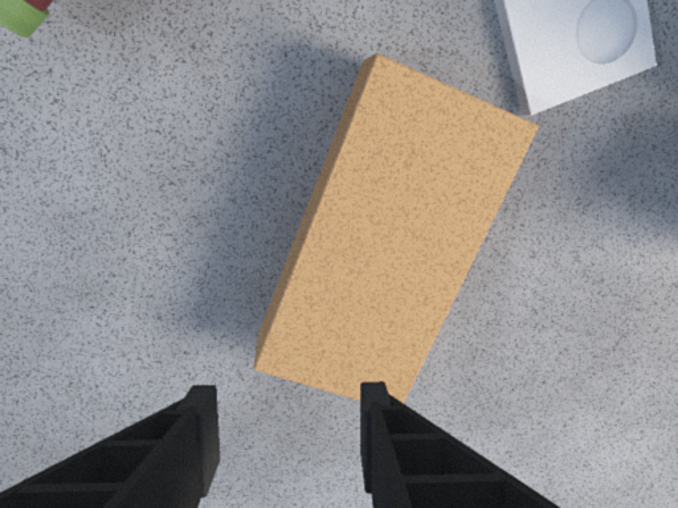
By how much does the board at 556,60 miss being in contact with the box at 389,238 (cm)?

1.1 centimeters

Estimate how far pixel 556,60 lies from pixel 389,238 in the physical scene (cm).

12.6 centimeters

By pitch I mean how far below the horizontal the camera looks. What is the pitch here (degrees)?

72 degrees

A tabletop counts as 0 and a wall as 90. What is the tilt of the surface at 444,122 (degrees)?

0 degrees

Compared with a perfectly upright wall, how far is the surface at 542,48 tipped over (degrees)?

90 degrees

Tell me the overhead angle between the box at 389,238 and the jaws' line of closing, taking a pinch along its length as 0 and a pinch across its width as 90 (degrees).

68 degrees

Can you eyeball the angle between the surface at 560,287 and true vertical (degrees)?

90 degrees

